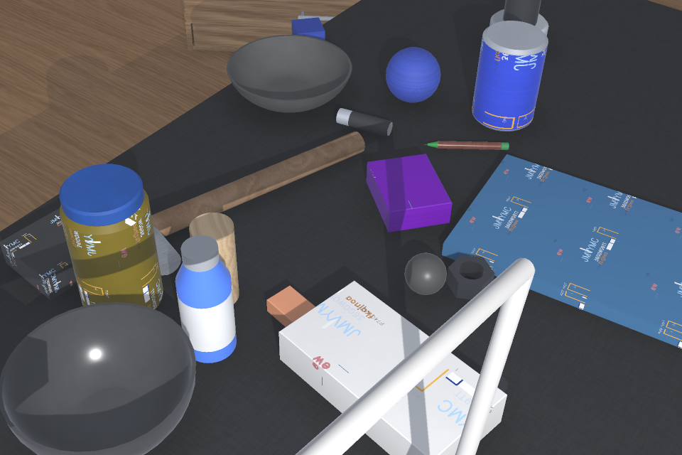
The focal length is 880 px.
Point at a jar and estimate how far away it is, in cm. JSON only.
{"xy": [111, 236], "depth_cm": 72.9}
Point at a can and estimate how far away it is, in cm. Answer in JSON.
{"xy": [509, 75], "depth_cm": 99.0}
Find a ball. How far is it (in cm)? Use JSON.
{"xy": [425, 274], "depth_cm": 81.6}
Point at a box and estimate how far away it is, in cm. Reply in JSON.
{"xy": [408, 193], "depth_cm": 91.2}
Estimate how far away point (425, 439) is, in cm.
67.6
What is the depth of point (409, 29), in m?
1.22
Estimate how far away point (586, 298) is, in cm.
82.3
